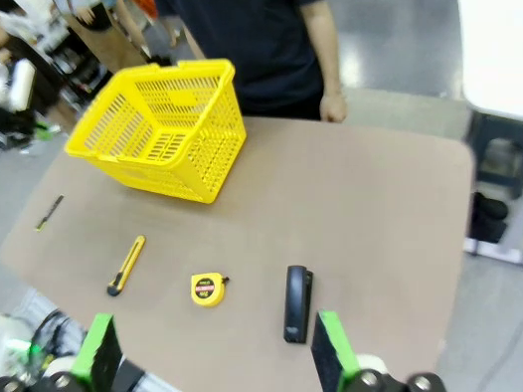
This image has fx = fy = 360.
The real-world width of the tape measure located at (208, 286) is close to 6.0 centimeters.
Of the tape measure located at (208, 286) and the yellow utility knife located at (115, 286), nearest the camera position is the tape measure.
The yellow basket located at (164, 128) sits 92.9 centimeters from the camera.
